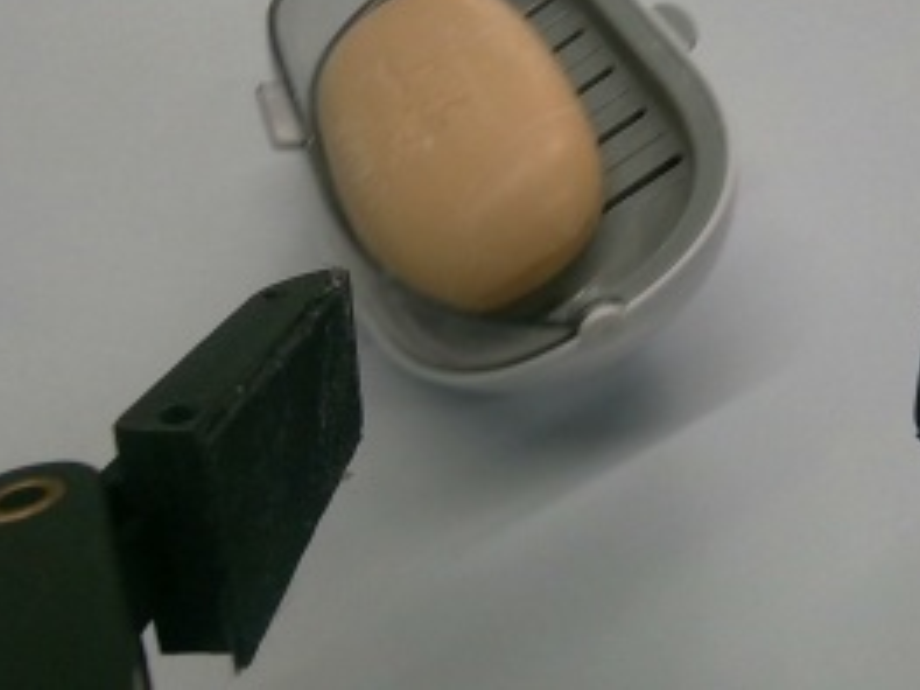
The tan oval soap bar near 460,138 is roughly 2.2 inches across.
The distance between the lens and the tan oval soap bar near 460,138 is 6.1 inches.
